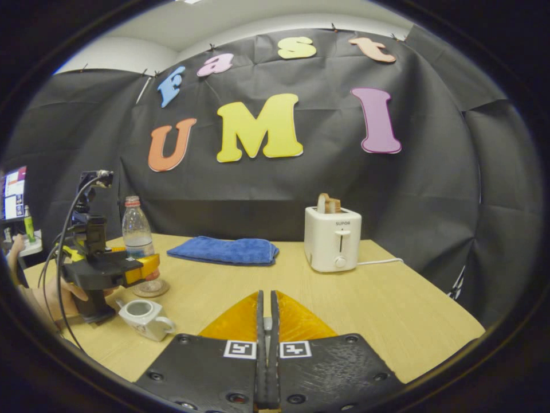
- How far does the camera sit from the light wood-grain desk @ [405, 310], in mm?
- Approximately 235 millimeters.
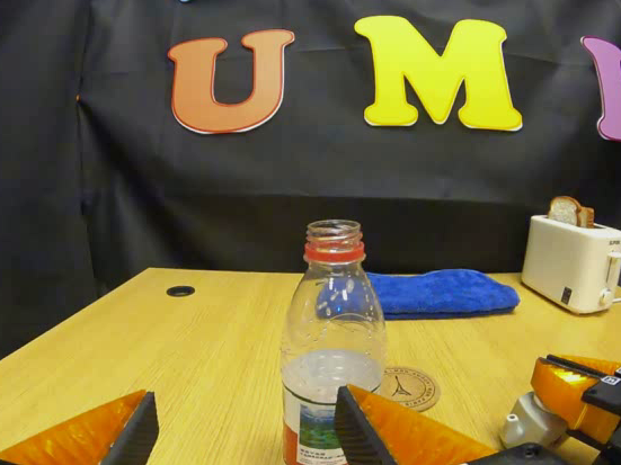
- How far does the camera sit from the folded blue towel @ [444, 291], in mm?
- Approximately 572 millimeters.
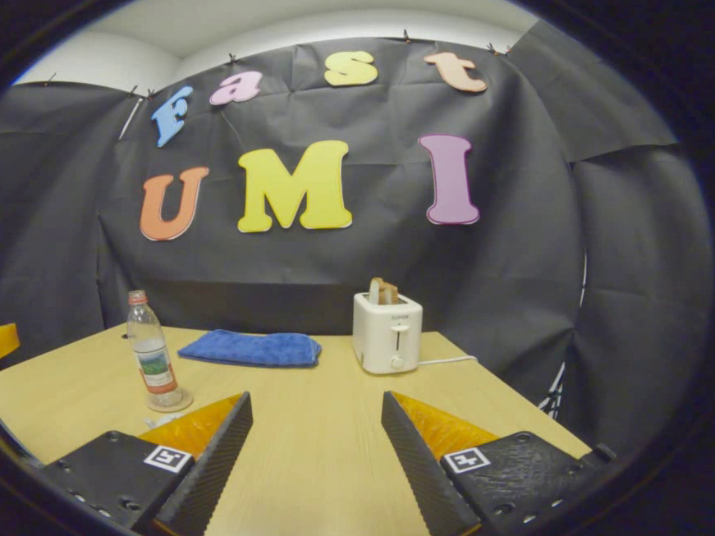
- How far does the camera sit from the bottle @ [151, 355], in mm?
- Approximately 313 millimeters.
